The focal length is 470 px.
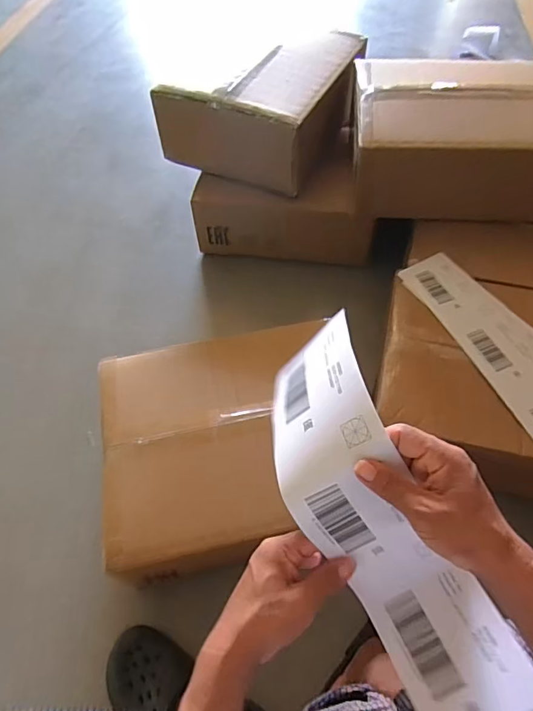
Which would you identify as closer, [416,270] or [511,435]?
[511,435]

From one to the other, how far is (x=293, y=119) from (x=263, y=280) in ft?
1.16

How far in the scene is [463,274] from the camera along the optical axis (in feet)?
2.68

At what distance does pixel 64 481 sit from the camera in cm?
79.6

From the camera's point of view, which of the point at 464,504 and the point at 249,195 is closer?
the point at 464,504

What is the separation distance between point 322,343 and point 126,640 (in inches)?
19.23

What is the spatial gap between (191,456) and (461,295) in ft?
1.70

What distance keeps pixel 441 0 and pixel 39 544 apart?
2.09 meters

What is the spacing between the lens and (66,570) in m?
0.72

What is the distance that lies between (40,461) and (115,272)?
45.6 cm

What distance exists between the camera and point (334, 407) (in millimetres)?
391

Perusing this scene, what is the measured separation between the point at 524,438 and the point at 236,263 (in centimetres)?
67.0

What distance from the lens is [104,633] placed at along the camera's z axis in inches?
26.79

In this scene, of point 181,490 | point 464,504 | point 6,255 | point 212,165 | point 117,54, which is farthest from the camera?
point 117,54

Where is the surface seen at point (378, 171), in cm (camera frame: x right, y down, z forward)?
(22.0, -36.1, 91.9)

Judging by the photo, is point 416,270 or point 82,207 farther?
point 82,207

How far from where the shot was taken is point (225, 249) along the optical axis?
104.5 centimetres

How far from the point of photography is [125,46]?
62.57 inches

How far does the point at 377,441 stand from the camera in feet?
1.19

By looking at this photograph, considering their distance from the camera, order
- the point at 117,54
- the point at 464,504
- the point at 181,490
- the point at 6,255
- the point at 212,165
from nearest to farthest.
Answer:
1. the point at 464,504
2. the point at 181,490
3. the point at 212,165
4. the point at 6,255
5. the point at 117,54

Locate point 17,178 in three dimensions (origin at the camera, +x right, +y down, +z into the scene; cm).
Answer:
(-64.4, -45.7, 121.5)

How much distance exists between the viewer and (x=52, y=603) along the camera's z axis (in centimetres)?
70.5

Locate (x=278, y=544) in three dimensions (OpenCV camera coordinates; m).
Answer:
(0.010, 0.160, 0.397)
